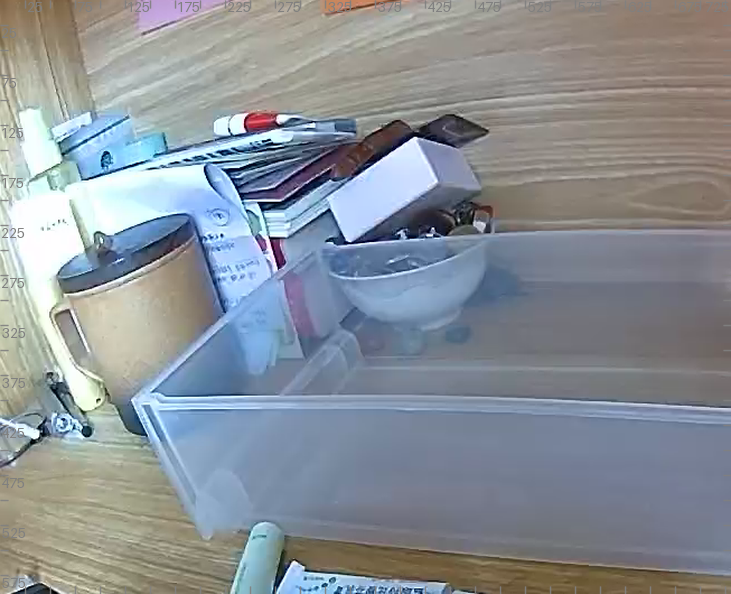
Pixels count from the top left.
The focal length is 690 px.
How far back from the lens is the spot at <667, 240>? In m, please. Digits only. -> 0.311
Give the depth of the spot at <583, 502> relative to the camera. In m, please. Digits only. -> 0.213
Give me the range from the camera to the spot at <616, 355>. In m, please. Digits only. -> 0.350
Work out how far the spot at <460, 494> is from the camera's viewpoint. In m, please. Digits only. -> 0.236
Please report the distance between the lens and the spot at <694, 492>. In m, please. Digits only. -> 0.192
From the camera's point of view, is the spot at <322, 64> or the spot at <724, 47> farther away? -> spot at <322, 64>
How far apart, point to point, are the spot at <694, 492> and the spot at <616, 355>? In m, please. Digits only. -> 0.163
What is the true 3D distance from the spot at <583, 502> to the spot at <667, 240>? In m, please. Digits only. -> 0.156
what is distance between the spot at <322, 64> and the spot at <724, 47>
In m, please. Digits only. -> 0.271
